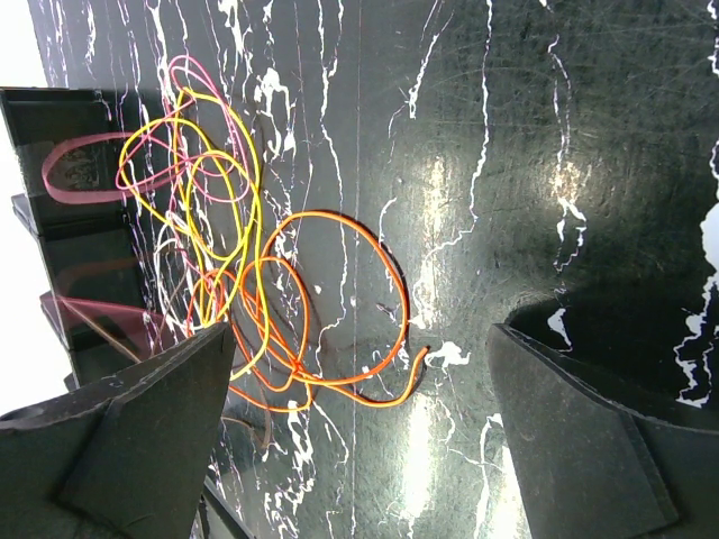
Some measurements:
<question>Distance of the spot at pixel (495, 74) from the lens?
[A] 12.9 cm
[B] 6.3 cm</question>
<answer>A</answer>
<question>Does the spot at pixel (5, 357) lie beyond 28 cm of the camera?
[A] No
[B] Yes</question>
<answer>B</answer>
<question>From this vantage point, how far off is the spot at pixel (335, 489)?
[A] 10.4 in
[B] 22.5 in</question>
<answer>A</answer>
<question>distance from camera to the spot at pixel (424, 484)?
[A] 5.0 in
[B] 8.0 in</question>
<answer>B</answer>
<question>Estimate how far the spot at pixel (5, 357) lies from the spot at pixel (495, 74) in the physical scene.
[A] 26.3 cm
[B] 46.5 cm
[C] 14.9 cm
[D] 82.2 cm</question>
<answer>D</answer>
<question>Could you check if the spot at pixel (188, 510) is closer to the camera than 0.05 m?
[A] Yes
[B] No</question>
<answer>B</answer>
